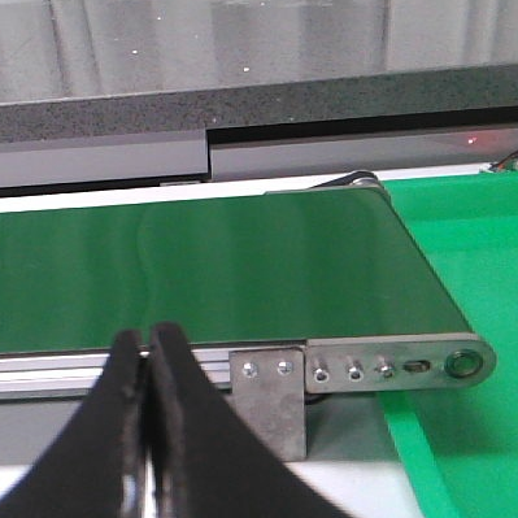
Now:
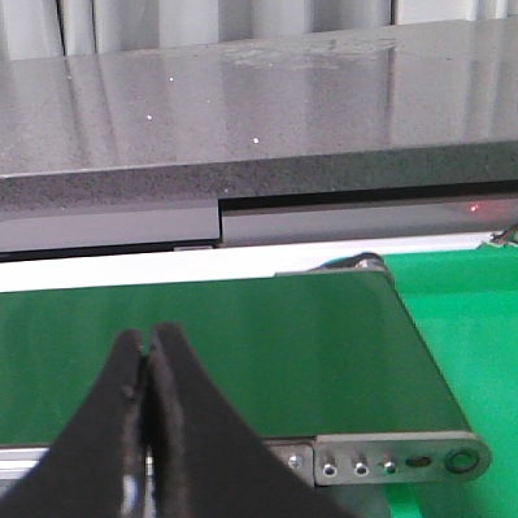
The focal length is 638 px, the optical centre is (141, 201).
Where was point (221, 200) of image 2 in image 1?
[209, 131]
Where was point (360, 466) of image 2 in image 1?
[354, 371]
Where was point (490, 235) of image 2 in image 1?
[487, 164]
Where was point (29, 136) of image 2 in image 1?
[8, 70]
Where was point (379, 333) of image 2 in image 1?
[375, 244]
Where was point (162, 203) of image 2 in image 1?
[148, 134]
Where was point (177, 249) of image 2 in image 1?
[163, 185]
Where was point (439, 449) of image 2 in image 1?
[439, 352]
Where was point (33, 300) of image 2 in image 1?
[8, 221]
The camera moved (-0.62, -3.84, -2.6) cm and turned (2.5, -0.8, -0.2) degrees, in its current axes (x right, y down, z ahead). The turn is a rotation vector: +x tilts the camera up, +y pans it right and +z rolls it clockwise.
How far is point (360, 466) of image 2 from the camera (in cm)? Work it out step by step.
Same point in image 1: (354, 371)
Lens distortion: small
Corrected for the turn = (354, 371) rotated by (-2.5, 0.8, 0.2) degrees = (366, 403)
Shift in y = 403 - 466 = -63 px
Pixels from centre = 403 - 201 = 202 px
Depth = (focal length × move down - pixels from centre × move ahead) / shift = (638 × (-3.84) - 202 × (-2.6)) / (-63) = (-2449.92 - (-525.2)) / (-63) = -1924.72 / (-63) = 30.6 cm
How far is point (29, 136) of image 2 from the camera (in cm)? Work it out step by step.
Same point in image 1: (8, 70)
Lens distortion: small
Corrected for the turn = (8, 70) rotated by (-2.5, 0.8, 0.2) degrees = (19, 99)
Shift in y = 99 - 136 = -37 px
Pixels from centre = 99 - 201 = -102 px
Depth = (focal length × move down - pixels from centre × move ahead) / shift = (638 × (-3.84) - (-102) × (-2.6)) / (-37) = (-2449.92 - 265.2) / (-37) = -2715.12 / (-37) = 73.4 cm
